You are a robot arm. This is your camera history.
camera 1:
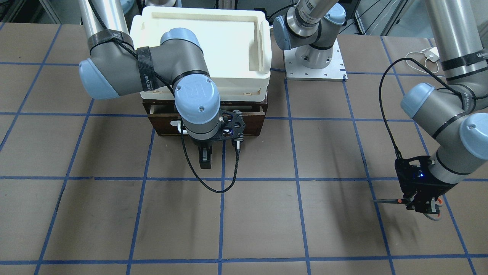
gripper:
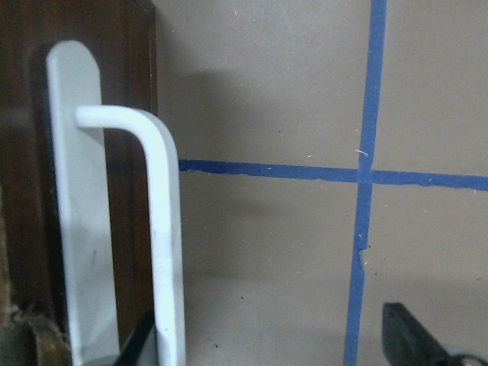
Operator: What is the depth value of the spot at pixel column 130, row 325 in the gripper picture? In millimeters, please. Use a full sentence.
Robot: The spot at pixel column 130, row 325 in the gripper picture has a depth from the camera of 217 millimeters.
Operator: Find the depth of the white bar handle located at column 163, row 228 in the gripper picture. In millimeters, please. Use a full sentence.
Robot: The distance between the lens and the white bar handle located at column 163, row 228 in the gripper picture is 132 millimeters.
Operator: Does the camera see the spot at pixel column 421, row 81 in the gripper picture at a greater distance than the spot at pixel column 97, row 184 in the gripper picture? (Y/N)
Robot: Y
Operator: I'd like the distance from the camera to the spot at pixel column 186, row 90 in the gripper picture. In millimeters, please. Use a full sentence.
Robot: The scene depth at the spot at pixel column 186, row 90 in the gripper picture is 273 millimeters.
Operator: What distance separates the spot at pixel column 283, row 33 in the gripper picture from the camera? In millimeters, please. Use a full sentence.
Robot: In camera coordinates, the spot at pixel column 283, row 33 in the gripper picture has a depth of 252 millimeters.
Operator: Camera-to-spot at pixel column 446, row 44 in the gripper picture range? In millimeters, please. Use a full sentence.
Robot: The depth of the spot at pixel column 446, row 44 in the gripper picture is 231 millimeters.
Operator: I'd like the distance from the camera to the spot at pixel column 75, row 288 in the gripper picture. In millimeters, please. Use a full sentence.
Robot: The estimated depth of the spot at pixel column 75, row 288 in the gripper picture from the camera is 144 millimeters.
